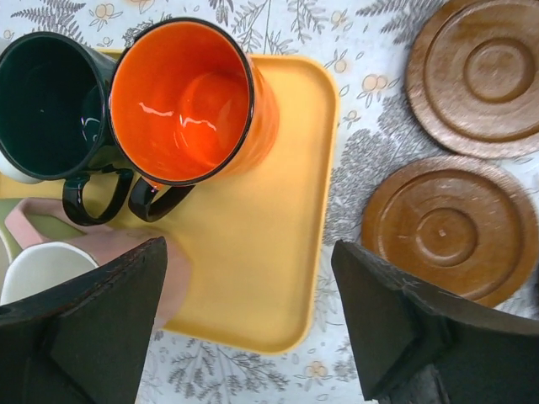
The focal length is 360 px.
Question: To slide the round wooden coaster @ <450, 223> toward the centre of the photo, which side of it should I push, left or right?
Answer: right

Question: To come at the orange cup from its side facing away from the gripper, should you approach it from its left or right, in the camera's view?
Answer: left

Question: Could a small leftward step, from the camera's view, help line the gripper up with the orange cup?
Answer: yes

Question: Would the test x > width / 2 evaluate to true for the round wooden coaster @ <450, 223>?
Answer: yes

